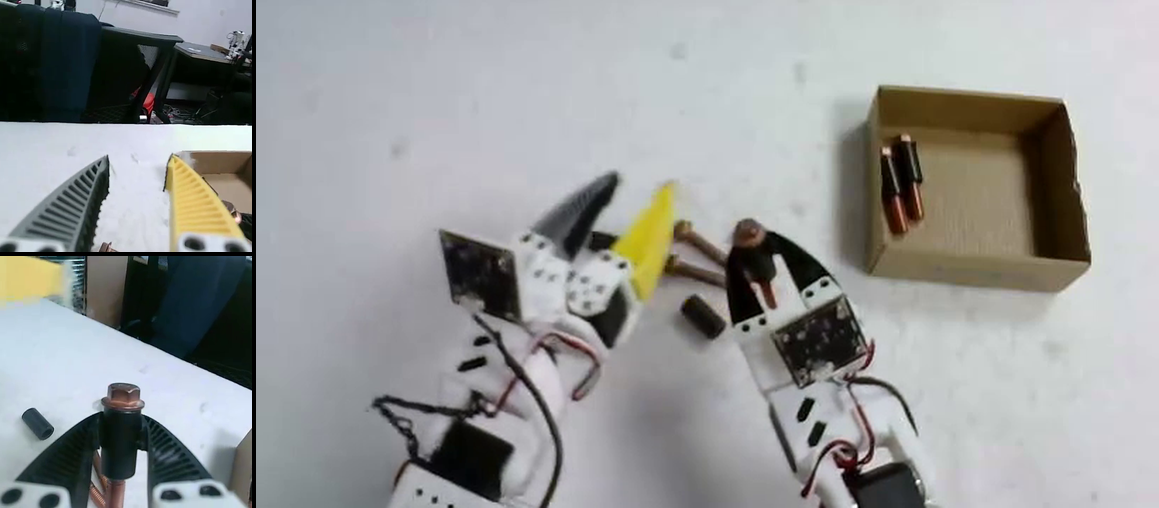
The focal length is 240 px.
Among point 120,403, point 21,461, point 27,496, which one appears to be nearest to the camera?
point 27,496

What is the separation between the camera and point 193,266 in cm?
36.3

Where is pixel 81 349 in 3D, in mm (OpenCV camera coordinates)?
(-72, -53, 387)

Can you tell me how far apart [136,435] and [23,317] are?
0.394 meters

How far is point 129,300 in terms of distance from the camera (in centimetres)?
65.8

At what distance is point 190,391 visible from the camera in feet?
1.171

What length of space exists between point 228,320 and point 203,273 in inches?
4.40

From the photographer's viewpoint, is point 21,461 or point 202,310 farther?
point 202,310

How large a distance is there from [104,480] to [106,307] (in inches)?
24.11

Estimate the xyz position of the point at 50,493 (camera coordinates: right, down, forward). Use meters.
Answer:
(-0.023, 0.034, 0.074)

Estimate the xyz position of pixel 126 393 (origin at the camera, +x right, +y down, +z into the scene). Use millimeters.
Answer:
(0, 5, 108)

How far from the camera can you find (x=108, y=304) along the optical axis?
729 millimetres

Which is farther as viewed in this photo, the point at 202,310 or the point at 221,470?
the point at 202,310

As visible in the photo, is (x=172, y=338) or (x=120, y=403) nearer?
(x=120, y=403)

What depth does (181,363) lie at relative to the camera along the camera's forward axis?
1.362 ft

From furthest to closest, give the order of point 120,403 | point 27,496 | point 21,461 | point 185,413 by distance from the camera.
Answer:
point 185,413, point 21,461, point 120,403, point 27,496

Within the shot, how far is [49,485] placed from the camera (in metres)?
0.078

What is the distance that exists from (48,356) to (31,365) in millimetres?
34

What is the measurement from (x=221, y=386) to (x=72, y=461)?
341 millimetres

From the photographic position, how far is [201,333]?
16.09 inches

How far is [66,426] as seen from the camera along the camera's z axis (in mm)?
258

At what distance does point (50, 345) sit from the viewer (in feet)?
1.244

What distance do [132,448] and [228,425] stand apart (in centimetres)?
23.8
